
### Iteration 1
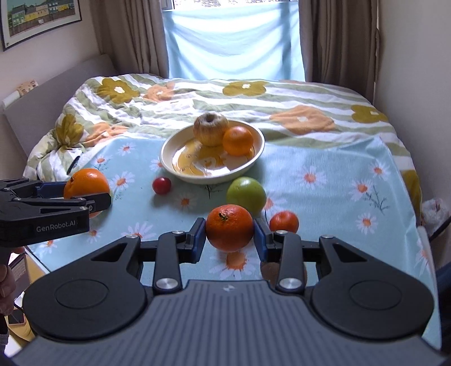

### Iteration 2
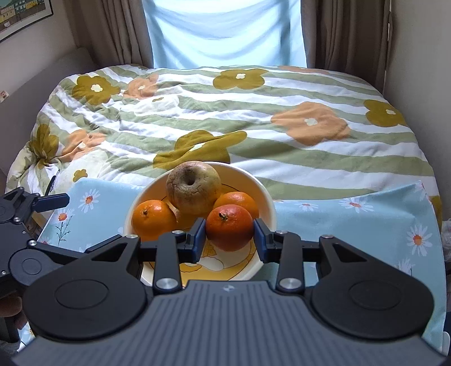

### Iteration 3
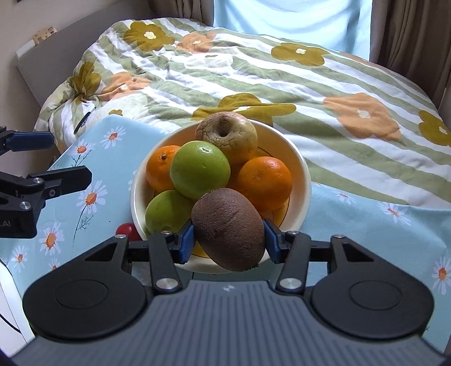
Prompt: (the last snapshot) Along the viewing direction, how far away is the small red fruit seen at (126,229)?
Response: 208 millimetres.

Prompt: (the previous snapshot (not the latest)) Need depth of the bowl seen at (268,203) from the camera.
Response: 256 millimetres.

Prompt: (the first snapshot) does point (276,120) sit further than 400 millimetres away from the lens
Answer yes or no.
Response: Yes.

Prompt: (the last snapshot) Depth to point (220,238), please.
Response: 118 millimetres.

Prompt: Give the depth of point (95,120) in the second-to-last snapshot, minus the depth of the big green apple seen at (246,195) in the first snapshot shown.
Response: 637 millimetres.

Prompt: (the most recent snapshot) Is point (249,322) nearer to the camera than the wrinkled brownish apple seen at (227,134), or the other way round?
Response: Point (249,322).

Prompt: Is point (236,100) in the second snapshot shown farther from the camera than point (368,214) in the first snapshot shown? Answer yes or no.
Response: Yes.

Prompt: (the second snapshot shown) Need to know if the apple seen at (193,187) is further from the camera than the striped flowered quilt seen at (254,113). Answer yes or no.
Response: No.

